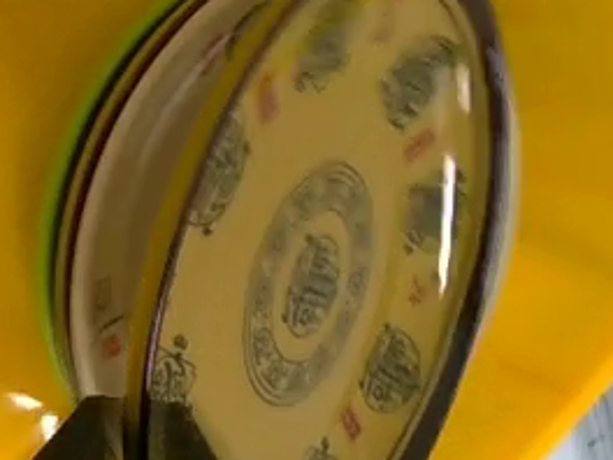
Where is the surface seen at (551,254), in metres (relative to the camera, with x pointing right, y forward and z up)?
(0.082, 0.324, -0.009)

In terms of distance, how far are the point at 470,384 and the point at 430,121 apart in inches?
3.94

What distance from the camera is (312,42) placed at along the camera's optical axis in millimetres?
193

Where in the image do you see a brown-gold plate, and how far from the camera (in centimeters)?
[328, 268], 22.5 centimeters

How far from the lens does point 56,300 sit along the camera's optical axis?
0.193m

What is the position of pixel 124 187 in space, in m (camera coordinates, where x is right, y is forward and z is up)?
(-0.038, 0.187, 0.009)

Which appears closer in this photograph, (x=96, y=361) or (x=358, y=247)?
(x=96, y=361)

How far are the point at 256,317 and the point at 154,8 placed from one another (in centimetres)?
8.1

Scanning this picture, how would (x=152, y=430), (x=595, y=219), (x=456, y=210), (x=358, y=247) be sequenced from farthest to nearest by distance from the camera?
(x=595, y=219), (x=456, y=210), (x=358, y=247), (x=152, y=430)

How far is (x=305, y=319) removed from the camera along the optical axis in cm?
22.1

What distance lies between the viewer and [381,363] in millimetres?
250

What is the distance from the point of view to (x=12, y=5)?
0.652 ft

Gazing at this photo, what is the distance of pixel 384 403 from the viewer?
25.1cm

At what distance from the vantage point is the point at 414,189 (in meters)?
0.245

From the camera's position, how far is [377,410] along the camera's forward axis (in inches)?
9.81

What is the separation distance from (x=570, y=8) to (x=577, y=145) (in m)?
0.045

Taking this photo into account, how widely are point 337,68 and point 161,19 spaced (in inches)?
1.58

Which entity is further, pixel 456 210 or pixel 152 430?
pixel 456 210
